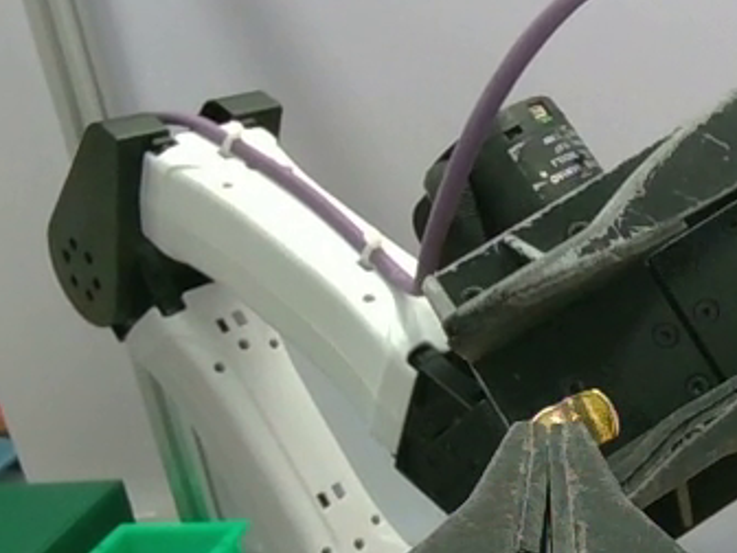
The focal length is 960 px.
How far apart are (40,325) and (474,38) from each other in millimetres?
523

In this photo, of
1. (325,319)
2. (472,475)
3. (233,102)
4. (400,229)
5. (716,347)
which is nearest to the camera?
(716,347)

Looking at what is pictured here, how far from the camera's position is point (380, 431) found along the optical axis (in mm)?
386

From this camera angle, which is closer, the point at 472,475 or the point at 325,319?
the point at 472,475

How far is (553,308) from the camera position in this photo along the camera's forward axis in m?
0.226

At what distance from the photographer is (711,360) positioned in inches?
8.77

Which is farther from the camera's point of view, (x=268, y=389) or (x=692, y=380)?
(x=268, y=389)

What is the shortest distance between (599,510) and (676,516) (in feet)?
0.423

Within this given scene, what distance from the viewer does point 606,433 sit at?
0.218 metres

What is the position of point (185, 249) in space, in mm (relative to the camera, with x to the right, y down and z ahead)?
(-81, -12, 463)

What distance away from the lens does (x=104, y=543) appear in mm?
805

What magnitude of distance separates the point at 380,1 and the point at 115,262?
325mm

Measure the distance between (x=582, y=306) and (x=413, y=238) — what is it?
526 mm

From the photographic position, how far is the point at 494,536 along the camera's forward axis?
9.3 centimetres

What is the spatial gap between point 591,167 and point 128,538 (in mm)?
623

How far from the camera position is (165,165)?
451 millimetres

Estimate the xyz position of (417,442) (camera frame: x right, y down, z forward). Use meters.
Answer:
(0.020, 0.064, 0.368)

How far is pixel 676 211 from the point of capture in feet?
0.682

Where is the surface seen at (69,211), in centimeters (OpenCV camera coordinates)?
(-14.1, -3.0, 50.2)

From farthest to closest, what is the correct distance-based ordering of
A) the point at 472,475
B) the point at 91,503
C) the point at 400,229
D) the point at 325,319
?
the point at 91,503
the point at 400,229
the point at 325,319
the point at 472,475

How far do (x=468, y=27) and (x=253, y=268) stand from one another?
342mm

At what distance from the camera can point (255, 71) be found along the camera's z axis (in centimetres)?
75.9

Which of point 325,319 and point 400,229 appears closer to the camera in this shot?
point 325,319
